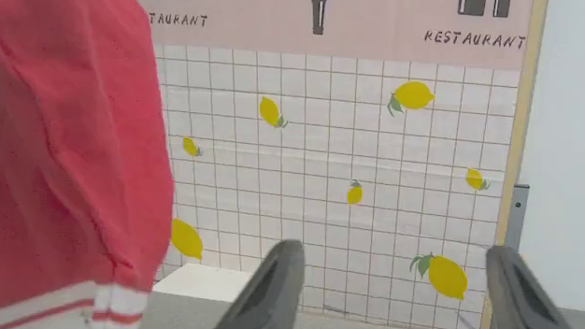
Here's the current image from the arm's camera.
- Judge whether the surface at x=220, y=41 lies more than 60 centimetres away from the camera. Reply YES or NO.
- YES
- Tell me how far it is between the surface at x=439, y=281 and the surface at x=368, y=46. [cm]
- Roughly 48.5 centimetres
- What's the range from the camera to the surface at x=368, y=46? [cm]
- Roughly 86.5 centimetres
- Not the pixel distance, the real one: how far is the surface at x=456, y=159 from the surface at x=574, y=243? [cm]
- Roughly 39.6 centimetres
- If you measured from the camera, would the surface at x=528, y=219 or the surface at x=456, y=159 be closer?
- The surface at x=456, y=159
